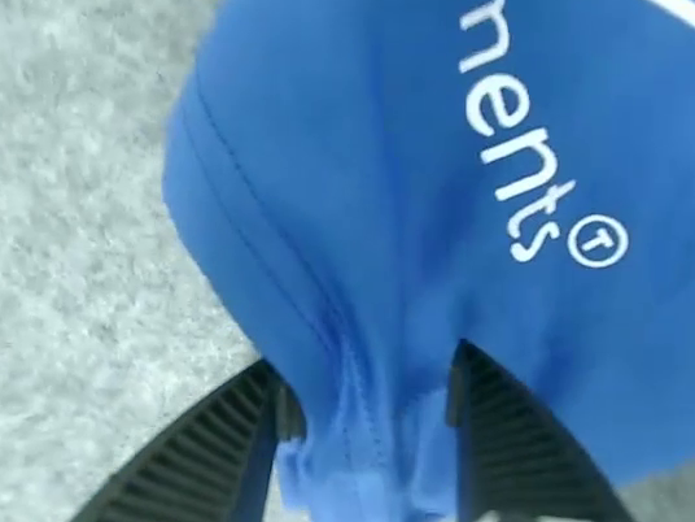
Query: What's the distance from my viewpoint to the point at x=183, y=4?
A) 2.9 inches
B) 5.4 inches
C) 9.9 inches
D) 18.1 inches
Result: B) 5.4 inches
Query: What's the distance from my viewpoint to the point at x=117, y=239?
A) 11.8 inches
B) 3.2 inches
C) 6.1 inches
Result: C) 6.1 inches
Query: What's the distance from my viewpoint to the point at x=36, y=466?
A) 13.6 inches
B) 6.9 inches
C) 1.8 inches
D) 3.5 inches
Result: B) 6.9 inches
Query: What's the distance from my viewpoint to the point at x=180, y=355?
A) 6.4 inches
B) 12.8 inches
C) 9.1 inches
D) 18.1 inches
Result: A) 6.4 inches
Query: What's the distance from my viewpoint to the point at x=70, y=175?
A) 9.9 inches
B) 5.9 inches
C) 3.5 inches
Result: B) 5.9 inches
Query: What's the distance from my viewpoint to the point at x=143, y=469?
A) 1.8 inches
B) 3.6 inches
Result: B) 3.6 inches
